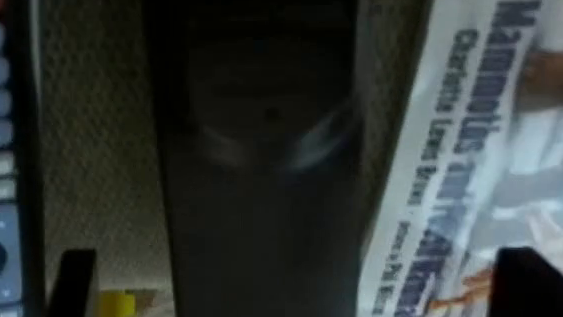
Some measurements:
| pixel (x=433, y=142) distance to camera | 201 mm |
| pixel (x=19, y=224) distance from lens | 165 mm |
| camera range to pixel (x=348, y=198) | 181 mm |
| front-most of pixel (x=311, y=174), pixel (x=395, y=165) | Pixel (x=311, y=174) |
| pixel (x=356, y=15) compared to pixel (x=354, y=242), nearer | Pixel (x=356, y=15) |
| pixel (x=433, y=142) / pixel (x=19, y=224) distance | 108 mm |
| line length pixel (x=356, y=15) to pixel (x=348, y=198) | 49 mm |
